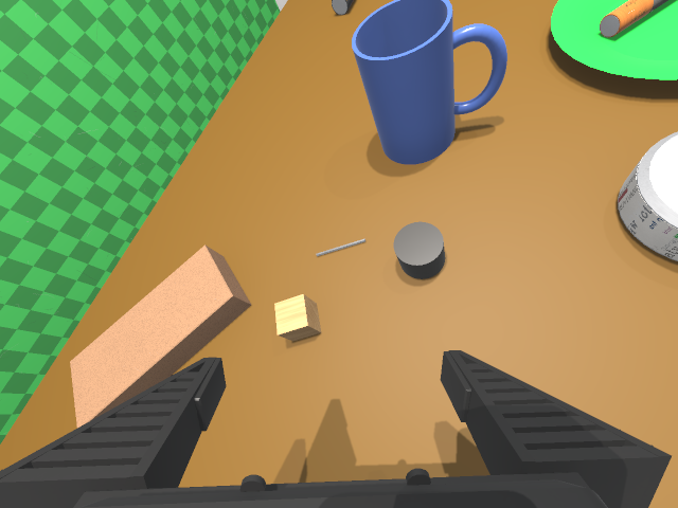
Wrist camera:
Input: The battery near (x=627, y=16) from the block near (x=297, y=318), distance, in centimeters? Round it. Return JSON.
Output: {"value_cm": 36}
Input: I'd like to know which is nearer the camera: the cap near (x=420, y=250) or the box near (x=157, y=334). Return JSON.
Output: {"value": "cap"}
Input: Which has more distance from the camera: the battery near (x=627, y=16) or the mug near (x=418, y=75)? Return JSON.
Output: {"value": "battery"}
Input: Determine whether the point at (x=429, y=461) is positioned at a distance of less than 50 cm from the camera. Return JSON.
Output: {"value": true}
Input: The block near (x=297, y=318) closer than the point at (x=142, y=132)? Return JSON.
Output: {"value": true}
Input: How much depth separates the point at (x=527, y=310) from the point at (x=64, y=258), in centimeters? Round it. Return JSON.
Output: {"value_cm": 31}
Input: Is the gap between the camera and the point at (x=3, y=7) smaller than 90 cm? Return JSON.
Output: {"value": true}
